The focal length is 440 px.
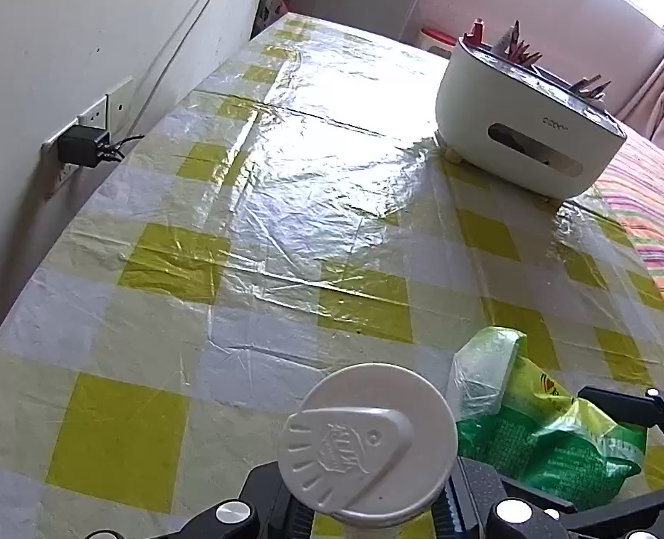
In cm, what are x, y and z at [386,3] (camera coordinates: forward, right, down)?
(171.2, 21.3, -121.1)

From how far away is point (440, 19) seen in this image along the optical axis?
219.8 centimetres

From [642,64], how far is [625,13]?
1.218ft

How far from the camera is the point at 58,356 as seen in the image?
179 millimetres

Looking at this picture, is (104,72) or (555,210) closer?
(555,210)

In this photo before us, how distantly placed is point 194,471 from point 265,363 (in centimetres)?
6.5

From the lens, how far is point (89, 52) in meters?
0.498

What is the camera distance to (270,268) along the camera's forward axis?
0.259m

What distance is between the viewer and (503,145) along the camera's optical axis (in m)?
0.406

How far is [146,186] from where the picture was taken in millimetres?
284

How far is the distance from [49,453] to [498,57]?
51.4 cm

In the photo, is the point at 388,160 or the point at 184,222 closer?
the point at 184,222

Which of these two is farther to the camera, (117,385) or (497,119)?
(497,119)

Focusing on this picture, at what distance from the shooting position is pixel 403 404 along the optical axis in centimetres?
8.5

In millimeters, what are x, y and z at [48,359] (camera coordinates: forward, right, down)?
(176, -137, 38)

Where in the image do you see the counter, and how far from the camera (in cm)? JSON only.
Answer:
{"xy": [238, 257], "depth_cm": 25.9}

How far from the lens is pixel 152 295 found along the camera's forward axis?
0.221 metres

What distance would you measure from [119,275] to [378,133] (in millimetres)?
313
